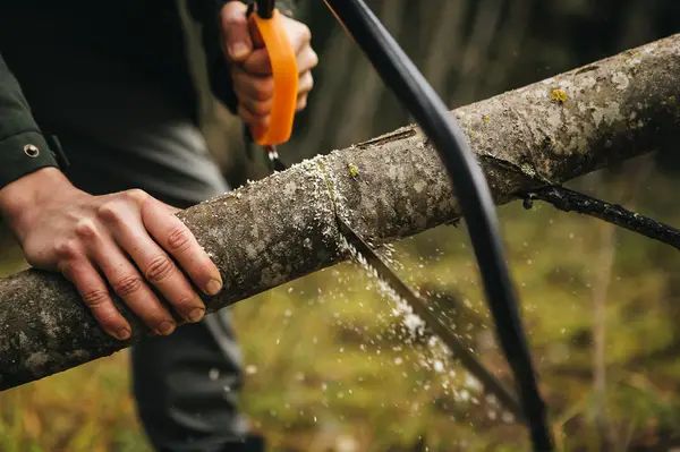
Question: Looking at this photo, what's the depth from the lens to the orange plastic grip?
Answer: From where the picture was taken, the orange plastic grip is about 107.1 centimeters away.

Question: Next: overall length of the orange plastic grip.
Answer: The span of the orange plastic grip along its longest direction is 12.0 centimeters.

